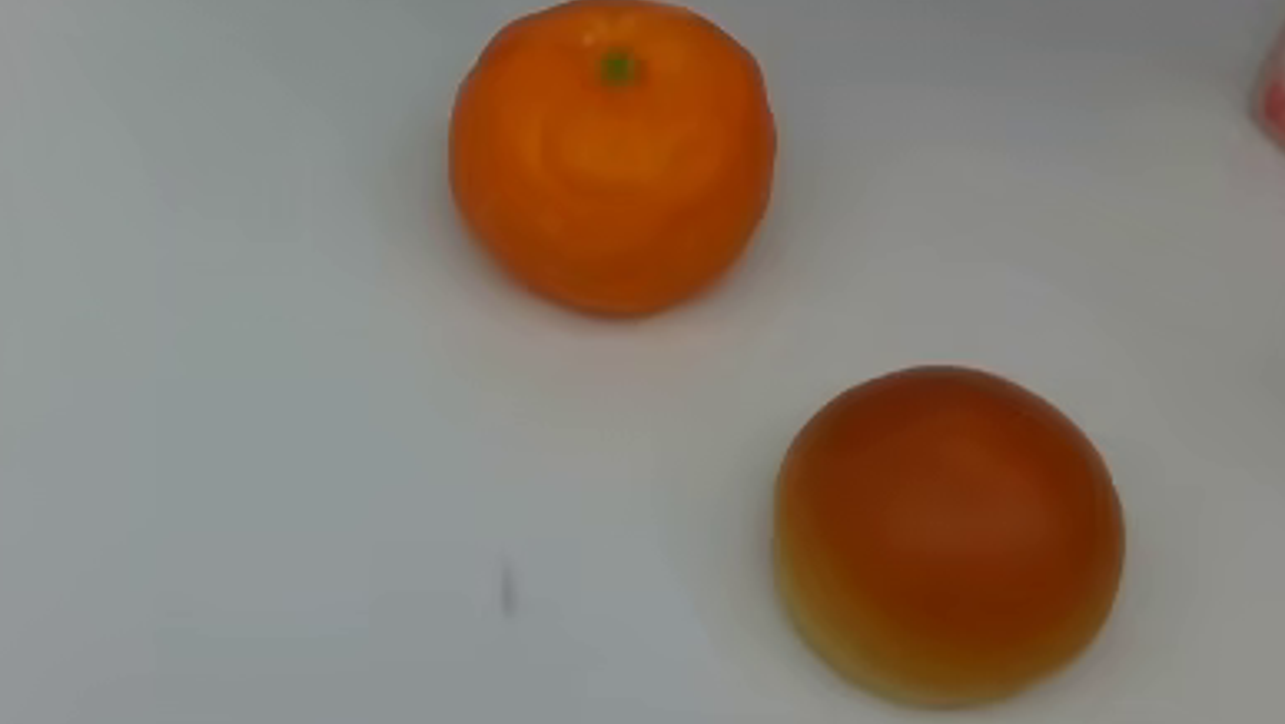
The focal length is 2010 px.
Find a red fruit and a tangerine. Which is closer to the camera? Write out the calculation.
Red fruit: at (947, 536), depth ~ 35.5 cm
Tangerine: at (615, 151), depth ~ 41.2 cm
Depths: 35.5 < 41.2
Closer: red fruit
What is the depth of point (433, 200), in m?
0.455
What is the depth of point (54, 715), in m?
0.377
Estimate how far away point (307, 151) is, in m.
0.463
